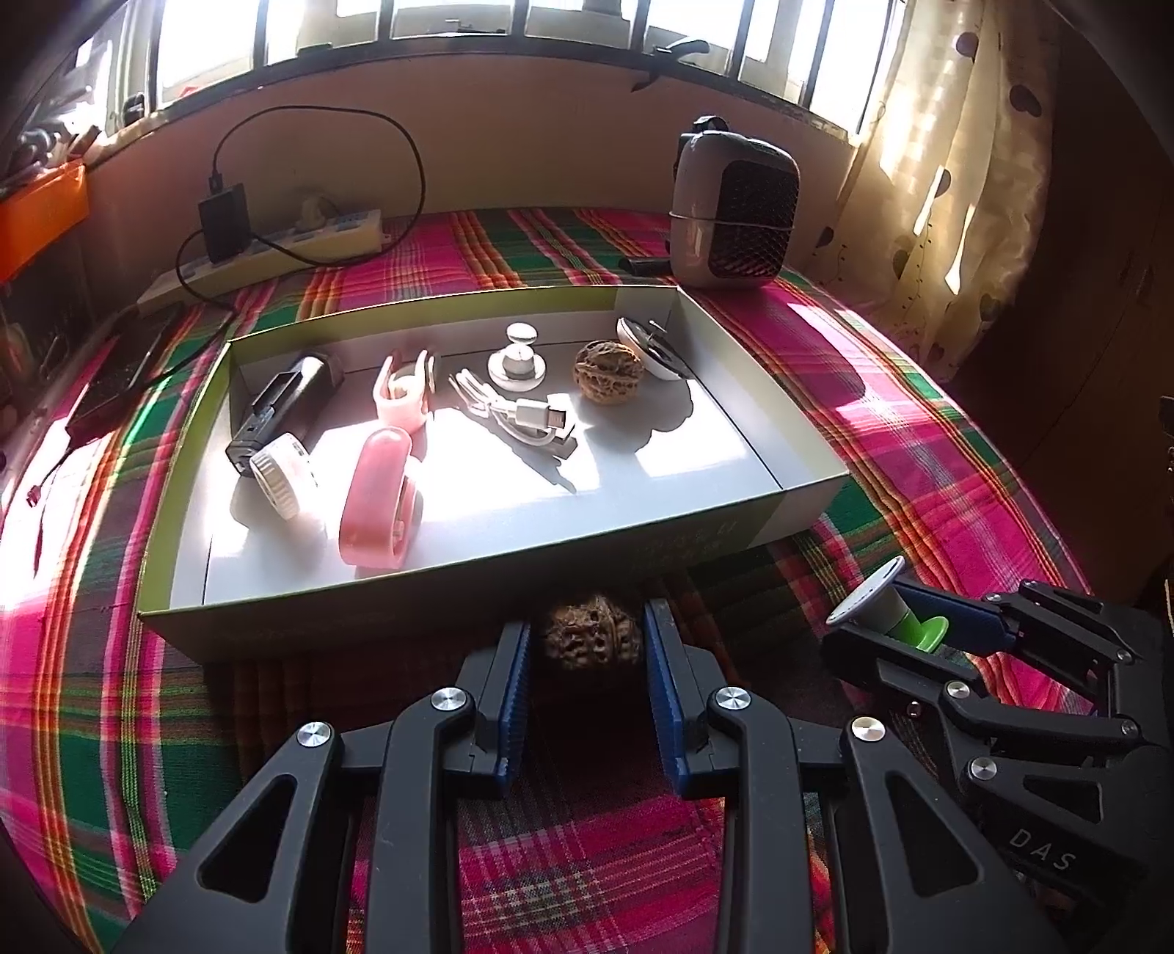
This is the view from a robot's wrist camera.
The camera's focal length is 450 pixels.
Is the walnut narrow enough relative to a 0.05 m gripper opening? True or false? true
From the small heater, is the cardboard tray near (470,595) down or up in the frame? down
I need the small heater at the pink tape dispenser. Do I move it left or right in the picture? left
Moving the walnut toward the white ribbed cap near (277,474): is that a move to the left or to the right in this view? left
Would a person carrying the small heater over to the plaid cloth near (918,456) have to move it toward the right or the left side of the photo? right
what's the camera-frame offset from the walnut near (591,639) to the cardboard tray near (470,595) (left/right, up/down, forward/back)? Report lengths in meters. 0.033 m to the left, 0.008 m up, 0.012 m forward
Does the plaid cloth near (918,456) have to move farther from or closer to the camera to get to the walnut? closer
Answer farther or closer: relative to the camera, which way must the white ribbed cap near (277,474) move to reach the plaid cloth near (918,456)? farther
